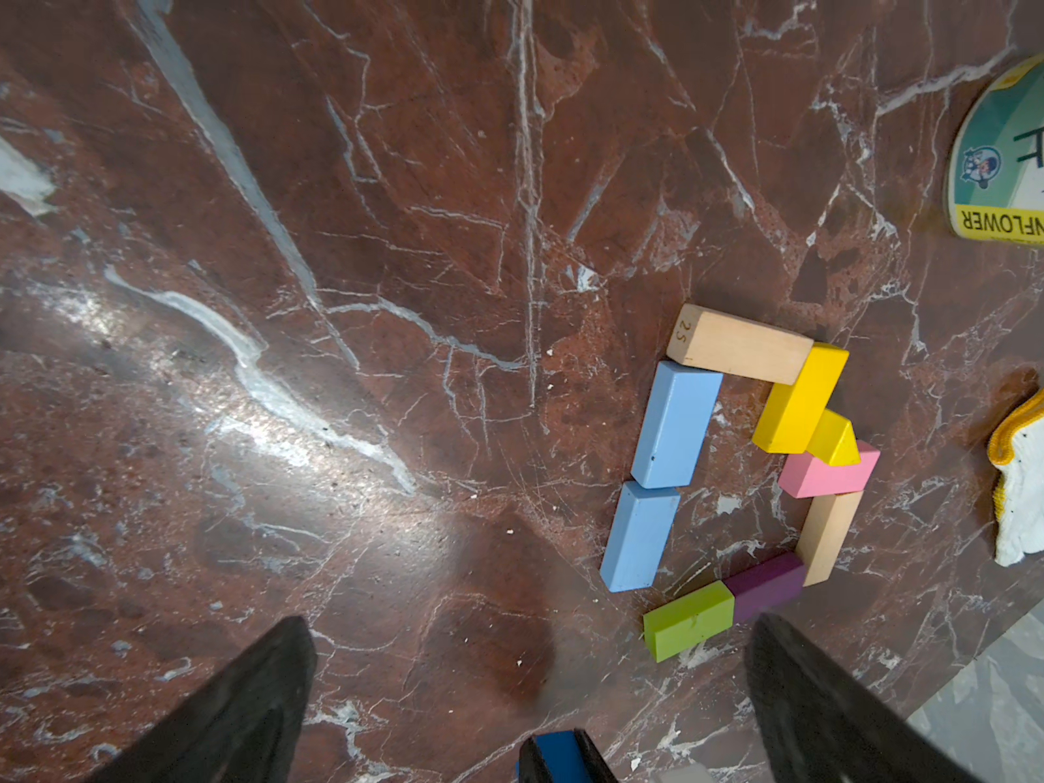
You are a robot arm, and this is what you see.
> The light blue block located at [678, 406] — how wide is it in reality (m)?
~0.033 m
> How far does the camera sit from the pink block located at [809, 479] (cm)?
~26.8 cm
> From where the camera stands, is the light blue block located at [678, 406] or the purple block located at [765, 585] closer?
The light blue block
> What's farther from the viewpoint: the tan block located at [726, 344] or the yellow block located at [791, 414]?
The yellow block
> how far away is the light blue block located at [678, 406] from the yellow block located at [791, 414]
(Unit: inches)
~3.1 in
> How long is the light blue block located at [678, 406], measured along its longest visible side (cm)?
~6.1 cm
